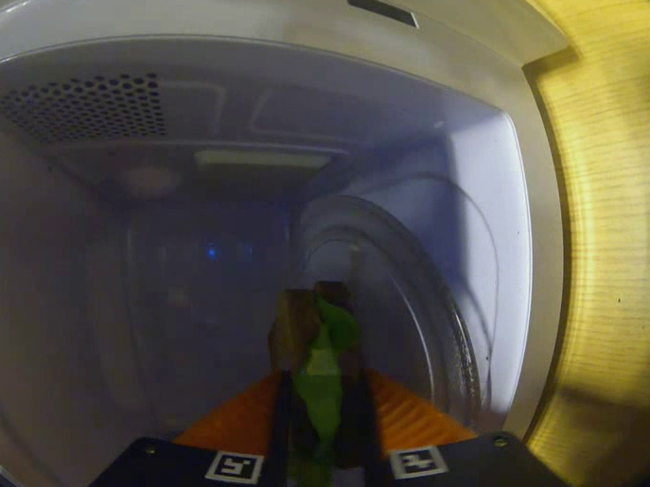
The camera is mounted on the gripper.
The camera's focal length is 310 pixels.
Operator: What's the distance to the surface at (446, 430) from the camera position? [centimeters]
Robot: 8cm
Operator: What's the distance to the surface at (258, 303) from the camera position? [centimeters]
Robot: 27cm
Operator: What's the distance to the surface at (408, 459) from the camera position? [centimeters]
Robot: 6cm
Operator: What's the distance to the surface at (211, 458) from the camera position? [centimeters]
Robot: 6cm
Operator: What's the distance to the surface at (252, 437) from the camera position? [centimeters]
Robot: 8cm
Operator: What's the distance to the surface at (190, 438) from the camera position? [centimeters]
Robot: 7cm
